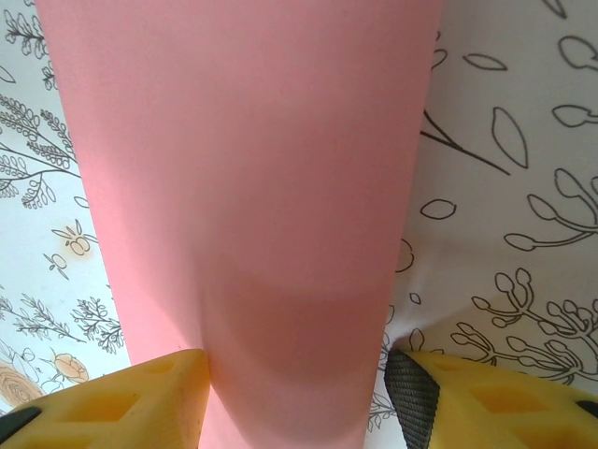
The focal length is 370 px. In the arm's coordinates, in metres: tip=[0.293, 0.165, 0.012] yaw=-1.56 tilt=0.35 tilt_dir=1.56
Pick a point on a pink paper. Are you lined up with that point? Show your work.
Pink paper: at (244, 131)
Where the gripper would land: (306, 363)
Gap right in the picture: about -0.007 m
Gap up in the picture: about 0.060 m
Picture right, in the arm's axes = (cos(yaw), sin(yaw)) = (cos(-1.56), sin(-1.56)) = (0.011, -1.000)
Picture up, in the arm's axes = (-sin(yaw), cos(yaw)) = (1.000, 0.011)
Move = gap right * picture right + gap up * picture up = -0.007 * (0.011, -1.000) + 0.060 * (1.000, 0.011) = (0.060, 0.008) m
Target = tip + move = (0.293, 0.165) + (0.060, 0.008) = (0.353, 0.173) m
Length of the move = sqrt(0.060^2 + 0.008^2) = 0.061 m
Lined up (within 0.02 m)? 0.061 >= 0.02, so no
